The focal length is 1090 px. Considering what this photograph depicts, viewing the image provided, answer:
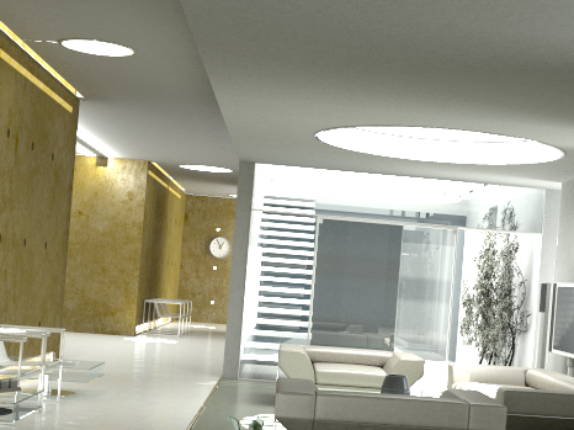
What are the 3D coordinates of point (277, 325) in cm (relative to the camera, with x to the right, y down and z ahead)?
(-11, 138, 1367)

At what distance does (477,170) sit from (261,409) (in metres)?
3.93

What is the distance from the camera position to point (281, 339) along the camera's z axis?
13.7m

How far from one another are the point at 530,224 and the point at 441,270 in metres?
1.30

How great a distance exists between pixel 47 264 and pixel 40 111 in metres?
1.87

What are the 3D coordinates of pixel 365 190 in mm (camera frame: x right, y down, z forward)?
(988, -310, 13781)

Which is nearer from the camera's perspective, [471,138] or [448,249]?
[471,138]

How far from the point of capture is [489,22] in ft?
18.8

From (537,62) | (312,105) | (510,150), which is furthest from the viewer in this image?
(510,150)

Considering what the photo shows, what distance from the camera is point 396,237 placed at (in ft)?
45.0

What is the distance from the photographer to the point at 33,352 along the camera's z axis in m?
12.5

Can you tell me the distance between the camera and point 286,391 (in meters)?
6.84

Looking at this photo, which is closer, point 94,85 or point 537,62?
point 537,62

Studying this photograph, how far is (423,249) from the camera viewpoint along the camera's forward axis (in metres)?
13.7

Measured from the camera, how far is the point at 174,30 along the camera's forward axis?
31.2ft

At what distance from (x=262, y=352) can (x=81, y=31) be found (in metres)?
5.20

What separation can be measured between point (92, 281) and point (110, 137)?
402cm

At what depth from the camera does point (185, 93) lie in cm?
1273

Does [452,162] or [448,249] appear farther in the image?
[448,249]

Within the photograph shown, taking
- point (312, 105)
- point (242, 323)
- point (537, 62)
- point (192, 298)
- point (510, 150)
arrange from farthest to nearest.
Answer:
point (192, 298)
point (242, 323)
point (510, 150)
point (312, 105)
point (537, 62)

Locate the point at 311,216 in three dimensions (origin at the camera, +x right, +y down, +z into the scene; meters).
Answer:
(0.31, 0.02, 13.75)

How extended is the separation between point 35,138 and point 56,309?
2.56 metres

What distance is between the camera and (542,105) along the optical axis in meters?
7.96
